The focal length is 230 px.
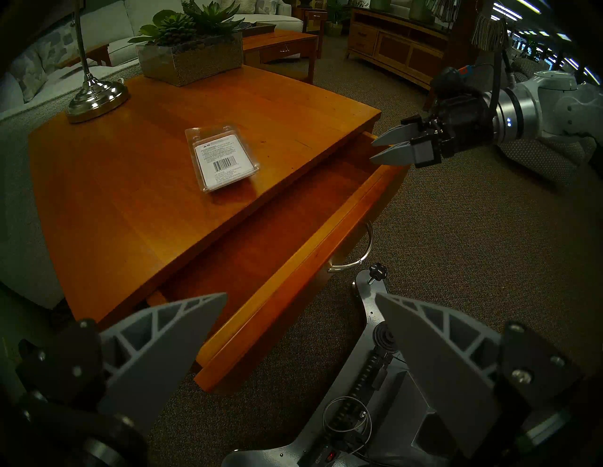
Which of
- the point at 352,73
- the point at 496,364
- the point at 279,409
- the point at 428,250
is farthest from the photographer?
the point at 352,73

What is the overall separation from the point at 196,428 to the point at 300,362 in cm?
36.6

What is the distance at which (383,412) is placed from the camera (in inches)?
20.26

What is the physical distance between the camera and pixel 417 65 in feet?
6.885

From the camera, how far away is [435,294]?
2.854 ft

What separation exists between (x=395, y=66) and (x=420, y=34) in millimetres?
448

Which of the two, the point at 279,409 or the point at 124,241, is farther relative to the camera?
the point at 279,409

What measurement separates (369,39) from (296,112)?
3060 millimetres

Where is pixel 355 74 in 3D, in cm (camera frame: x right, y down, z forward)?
(62.3, -181.9, 240.2)

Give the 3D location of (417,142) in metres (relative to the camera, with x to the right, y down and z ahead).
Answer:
(0.142, -0.111, 0.264)

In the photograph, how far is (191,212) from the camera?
0.241 m

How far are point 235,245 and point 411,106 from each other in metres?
2.354

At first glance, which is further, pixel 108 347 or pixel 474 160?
pixel 474 160

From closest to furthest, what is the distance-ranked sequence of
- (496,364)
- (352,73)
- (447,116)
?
(496,364) < (447,116) < (352,73)

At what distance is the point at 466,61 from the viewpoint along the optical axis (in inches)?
63.83

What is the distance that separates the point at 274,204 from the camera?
1.305ft

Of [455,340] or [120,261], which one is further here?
[120,261]

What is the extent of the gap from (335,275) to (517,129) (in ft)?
2.401

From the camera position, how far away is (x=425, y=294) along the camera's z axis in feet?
2.858

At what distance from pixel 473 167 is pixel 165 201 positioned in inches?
73.95

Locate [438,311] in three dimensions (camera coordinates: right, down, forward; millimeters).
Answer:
(46, 26, 72)

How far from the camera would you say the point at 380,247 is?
3.250 feet

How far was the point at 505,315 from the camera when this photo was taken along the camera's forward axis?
825 mm
